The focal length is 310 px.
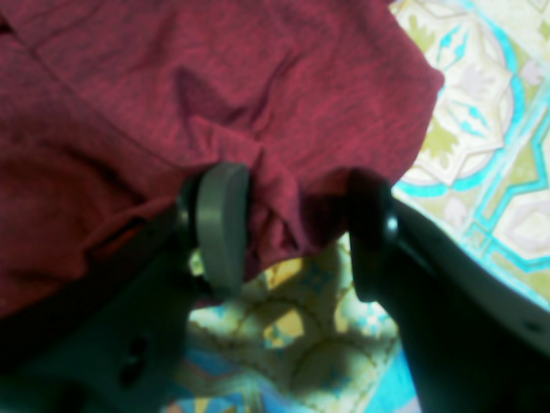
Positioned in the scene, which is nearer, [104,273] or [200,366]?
[104,273]

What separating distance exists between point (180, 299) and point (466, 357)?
68 mm

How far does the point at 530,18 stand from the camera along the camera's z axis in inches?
4.96

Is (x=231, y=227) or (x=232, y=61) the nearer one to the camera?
(x=231, y=227)

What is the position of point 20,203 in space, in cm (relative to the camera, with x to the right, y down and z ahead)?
(-7.8, -0.1, 10.0)

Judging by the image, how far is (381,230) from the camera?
77 mm

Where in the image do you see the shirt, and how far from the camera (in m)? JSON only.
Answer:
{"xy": [97, 114], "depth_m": 0.102}

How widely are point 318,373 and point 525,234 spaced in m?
0.102

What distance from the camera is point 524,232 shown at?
0.124 metres

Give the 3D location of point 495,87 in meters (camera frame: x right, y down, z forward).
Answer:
(0.091, -0.049, 0.124)

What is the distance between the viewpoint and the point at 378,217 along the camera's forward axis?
3.07 inches

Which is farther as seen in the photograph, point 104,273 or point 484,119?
point 484,119

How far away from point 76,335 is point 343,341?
0.306 feet

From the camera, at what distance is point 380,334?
0.120m

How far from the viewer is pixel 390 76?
0.109 metres

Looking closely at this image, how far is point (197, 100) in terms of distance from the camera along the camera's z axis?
10.5 cm

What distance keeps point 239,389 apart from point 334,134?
98 mm

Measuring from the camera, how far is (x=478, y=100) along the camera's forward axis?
12.3cm
